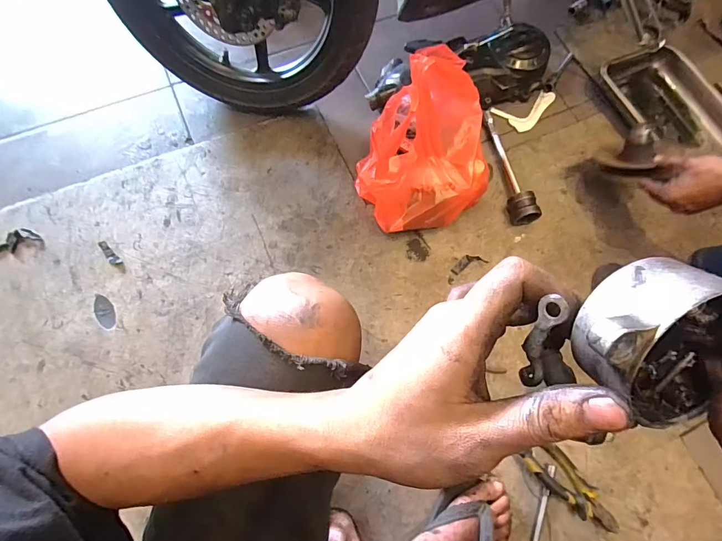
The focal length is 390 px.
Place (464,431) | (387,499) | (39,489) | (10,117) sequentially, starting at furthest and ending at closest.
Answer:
(10,117) > (387,499) > (39,489) > (464,431)

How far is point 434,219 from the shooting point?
0.731 metres

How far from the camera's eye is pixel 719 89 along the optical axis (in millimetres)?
897

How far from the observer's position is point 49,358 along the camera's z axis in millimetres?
683

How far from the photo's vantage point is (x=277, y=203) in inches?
31.22

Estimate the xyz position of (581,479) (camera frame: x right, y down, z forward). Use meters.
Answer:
(0.363, 0.344, 0.641)

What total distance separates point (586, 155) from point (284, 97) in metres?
0.659

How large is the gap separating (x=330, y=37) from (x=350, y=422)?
2.301 feet

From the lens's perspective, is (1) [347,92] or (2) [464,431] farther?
(1) [347,92]

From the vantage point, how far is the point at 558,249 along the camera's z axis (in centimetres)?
78.0

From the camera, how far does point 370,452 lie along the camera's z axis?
0.184m

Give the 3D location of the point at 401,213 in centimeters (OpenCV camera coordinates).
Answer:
(7.4, -10.6, 71.9)

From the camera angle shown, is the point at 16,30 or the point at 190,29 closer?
the point at 190,29

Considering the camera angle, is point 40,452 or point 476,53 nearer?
point 40,452

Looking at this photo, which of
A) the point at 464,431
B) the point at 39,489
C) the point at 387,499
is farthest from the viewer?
the point at 387,499

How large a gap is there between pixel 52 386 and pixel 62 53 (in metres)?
0.902

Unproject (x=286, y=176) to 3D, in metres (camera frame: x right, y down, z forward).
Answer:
(-0.155, -0.196, 0.813)

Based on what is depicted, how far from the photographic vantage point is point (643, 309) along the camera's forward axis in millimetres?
139

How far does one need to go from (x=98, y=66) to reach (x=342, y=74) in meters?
0.802

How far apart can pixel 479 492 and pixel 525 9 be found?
3.670 feet

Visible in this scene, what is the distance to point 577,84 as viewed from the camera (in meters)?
0.917

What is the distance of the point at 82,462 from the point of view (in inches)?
9.76

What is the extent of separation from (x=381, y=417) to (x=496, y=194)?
0.726 metres
